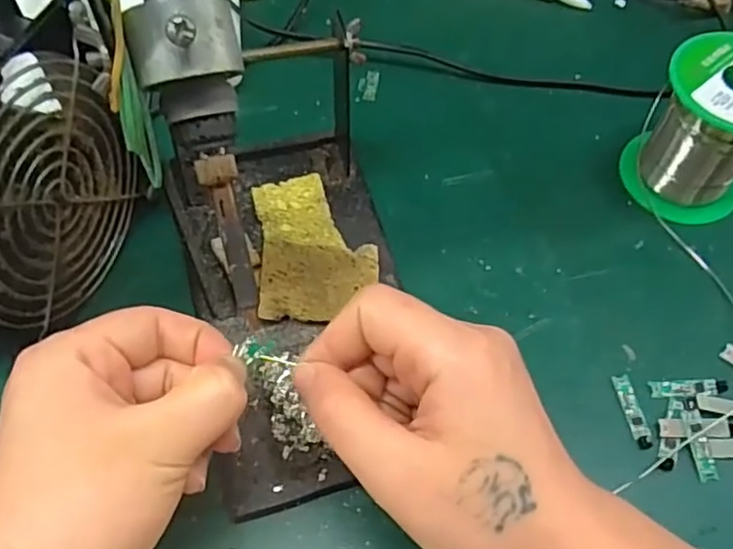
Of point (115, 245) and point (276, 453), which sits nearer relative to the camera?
point (276, 453)

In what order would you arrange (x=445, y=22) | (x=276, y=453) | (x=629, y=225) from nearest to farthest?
1. (x=276, y=453)
2. (x=629, y=225)
3. (x=445, y=22)

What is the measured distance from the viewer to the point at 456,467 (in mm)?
188

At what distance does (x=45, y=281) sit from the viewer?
0.920 ft

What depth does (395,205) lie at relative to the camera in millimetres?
357

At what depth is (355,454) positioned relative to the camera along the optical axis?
19.6 cm

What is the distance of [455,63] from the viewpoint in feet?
1.355

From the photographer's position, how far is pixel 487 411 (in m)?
0.191

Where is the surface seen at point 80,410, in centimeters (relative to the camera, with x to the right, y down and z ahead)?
(-8.7, 4.2, 19.4)

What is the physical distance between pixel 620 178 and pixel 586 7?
13.6cm

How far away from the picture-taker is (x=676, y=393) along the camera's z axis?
0.299m

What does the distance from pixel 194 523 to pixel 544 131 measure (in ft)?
0.937

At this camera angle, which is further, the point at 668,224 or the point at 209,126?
the point at 668,224

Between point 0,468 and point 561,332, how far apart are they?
0.245 metres

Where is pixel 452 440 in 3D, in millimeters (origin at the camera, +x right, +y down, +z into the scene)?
(26, 50, 190)

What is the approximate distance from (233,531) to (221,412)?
9.0 cm

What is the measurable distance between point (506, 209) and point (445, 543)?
21.3 centimetres

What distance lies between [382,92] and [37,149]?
0.207 meters

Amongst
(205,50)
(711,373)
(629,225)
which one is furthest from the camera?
(629,225)

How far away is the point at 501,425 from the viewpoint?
0.191 meters

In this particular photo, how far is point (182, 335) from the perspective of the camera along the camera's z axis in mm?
230

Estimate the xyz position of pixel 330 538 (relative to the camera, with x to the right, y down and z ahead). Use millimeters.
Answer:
(-15, 111, 262)

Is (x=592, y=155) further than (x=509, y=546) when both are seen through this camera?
Yes
